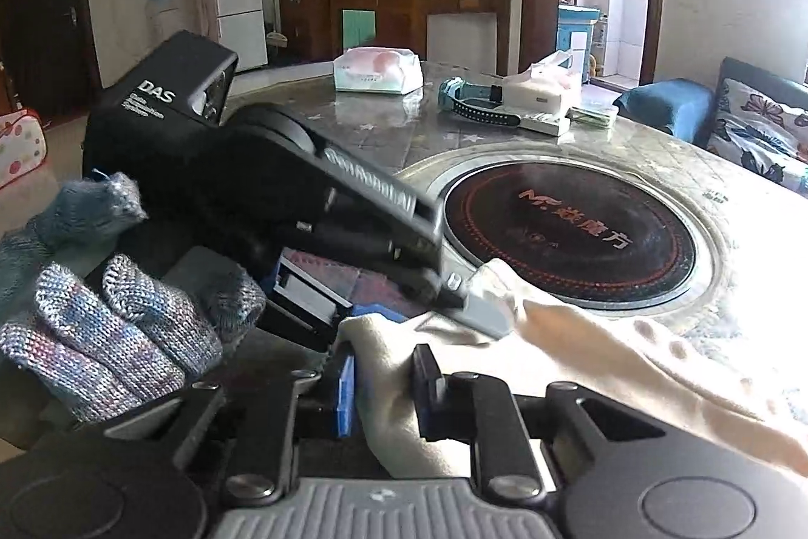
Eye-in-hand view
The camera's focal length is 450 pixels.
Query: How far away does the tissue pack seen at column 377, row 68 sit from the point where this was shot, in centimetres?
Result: Maybe 65 centimetres.
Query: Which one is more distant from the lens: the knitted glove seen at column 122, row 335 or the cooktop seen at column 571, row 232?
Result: That's the cooktop.
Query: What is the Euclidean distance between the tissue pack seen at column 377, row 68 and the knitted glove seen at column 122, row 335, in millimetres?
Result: It's about 602 millimetres.
